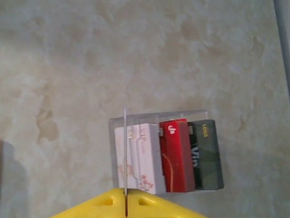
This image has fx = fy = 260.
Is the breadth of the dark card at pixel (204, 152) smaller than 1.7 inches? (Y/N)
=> Y.
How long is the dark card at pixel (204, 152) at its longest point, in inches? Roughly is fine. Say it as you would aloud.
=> Three inches.
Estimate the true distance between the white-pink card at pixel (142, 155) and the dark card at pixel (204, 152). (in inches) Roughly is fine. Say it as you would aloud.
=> Three inches.
